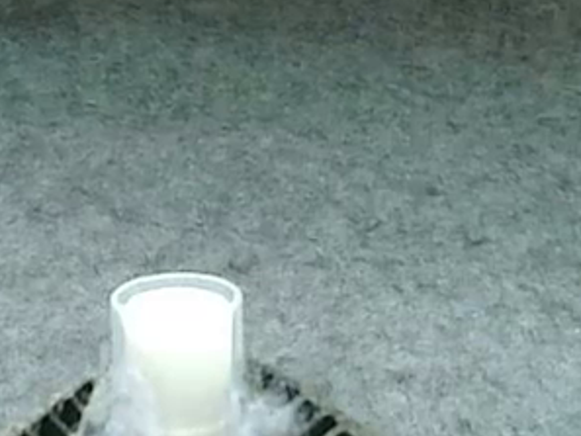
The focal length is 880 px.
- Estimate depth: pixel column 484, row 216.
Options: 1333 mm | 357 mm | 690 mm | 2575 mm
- 357 mm
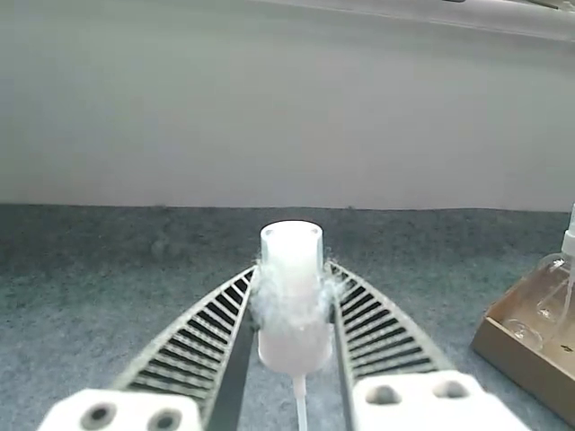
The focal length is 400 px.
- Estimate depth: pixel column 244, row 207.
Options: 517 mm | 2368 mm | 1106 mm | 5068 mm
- 517 mm
